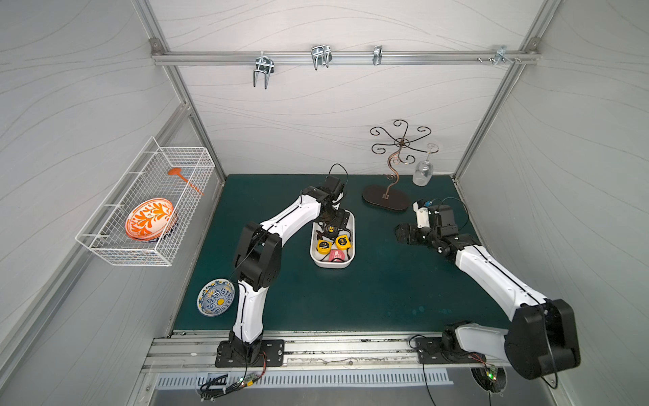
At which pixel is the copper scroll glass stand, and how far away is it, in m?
(377, 196), 1.136 m
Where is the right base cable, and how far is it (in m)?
(414, 335), 0.760 m
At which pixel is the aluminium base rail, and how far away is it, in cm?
(434, 346), 75.9 cm
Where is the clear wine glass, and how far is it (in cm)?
(424, 171), 96.6 cm
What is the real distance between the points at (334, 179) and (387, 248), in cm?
33.9
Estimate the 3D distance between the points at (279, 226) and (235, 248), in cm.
11.1
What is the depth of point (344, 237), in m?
0.981
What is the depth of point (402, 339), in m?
0.786
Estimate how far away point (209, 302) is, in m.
0.829
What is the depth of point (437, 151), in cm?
85.1
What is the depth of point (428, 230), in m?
0.738
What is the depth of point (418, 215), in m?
0.791
